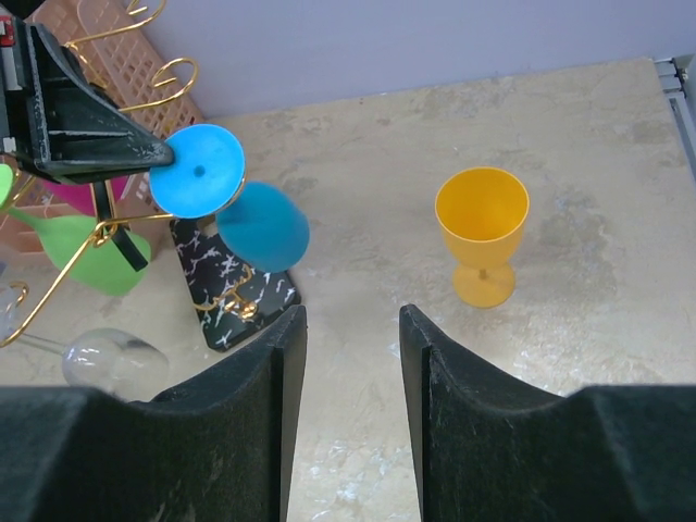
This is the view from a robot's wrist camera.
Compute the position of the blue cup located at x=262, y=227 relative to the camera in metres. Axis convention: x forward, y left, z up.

(0.384, 0.083, 0.035)

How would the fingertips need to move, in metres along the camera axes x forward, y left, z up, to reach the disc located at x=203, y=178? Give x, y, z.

(0.169, 0.112, 0.082)

